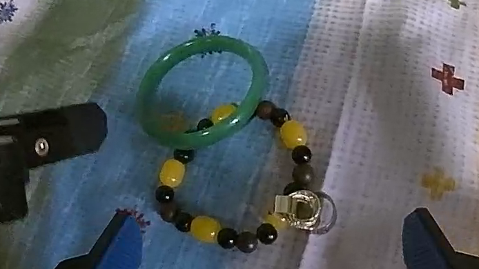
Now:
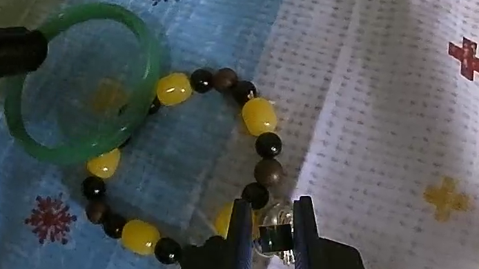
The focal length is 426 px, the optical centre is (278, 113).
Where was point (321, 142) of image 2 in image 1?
[340, 149]
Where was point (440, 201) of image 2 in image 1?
[433, 185]
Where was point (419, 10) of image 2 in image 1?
[406, 45]
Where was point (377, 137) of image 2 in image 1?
[381, 142]
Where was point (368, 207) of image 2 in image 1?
[378, 193]
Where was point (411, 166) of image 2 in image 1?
[408, 161]
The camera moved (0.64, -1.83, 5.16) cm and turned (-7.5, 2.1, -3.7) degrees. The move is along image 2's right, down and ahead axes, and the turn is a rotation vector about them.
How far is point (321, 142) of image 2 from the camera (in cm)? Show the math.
Same point in image 1: (340, 149)
Lens distortion: small
With the camera's turn undone = (340, 149) rotated by (7.5, -2.1, 3.7) degrees = (323, 97)
Parallax in y = 97 − 142 = -45 px
Pixels from centre = 97 − 113 = -16 px
Depth = (focal length × move down − pixels from centre × move ahead) ÷ parallax = (426 × (-1.83) − (-16) × 5.16) ÷ (-45) = (-779.58 − (-82.56)) ÷ (-45) = -697.02 ÷ (-45) = 15.5 cm
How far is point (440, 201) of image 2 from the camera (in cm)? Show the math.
Same point in image 1: (433, 185)
Lens distortion: too large to triangulate
Depth by eye ≈ 14.2 cm
